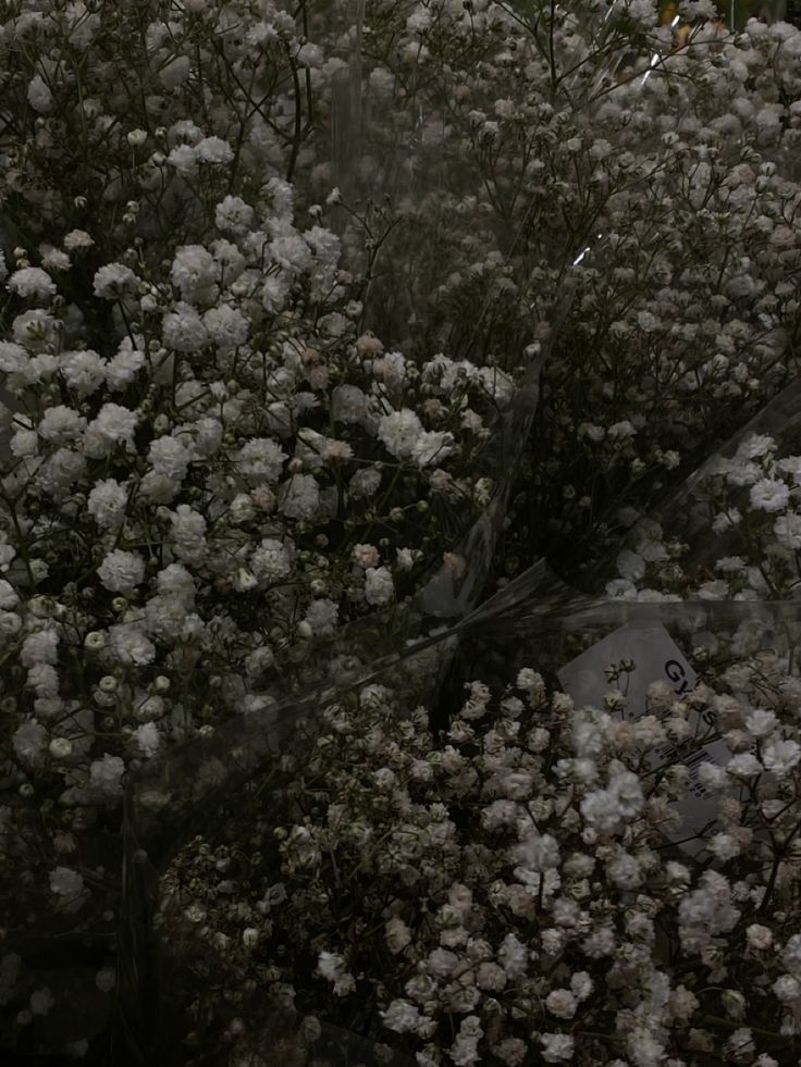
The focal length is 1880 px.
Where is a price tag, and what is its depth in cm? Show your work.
Location: (636, 687)
Edges: (610, 635), (707, 855)
Span in pixels = sqrt((707 - 610)^2 + (855 - 635)^2) = 240 px
True span ≈ 8.0 cm
Distance from the camera = focal length * true span / span in pixels = 1880 * 8.0 / 240 = 62.7 cm
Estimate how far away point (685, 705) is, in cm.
58.7
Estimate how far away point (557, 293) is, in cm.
71.9
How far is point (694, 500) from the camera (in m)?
0.72
